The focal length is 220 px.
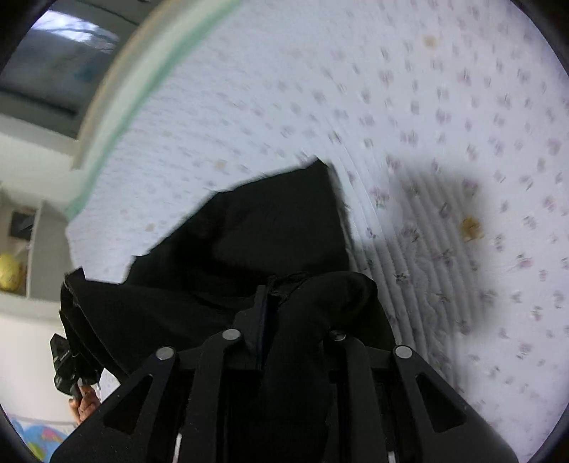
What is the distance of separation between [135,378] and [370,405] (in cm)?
7.3

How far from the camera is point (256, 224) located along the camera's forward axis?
0.22 meters

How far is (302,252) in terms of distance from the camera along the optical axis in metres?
0.20

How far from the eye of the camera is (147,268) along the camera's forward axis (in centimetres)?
21.3

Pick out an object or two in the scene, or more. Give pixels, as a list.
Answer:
- bedspread [427, 107]

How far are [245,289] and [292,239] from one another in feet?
0.22

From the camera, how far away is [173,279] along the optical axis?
21.6 cm

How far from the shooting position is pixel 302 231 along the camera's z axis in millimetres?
205

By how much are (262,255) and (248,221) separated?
0.04 metres

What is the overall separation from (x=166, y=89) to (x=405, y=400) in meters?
0.83

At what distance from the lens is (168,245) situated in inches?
8.65

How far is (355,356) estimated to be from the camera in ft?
0.21

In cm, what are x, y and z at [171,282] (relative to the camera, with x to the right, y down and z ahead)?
(-12.6, 5.4, 21.5)

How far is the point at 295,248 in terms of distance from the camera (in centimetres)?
20.3

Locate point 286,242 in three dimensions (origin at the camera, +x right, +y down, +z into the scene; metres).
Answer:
(0.002, 0.009, 0.207)
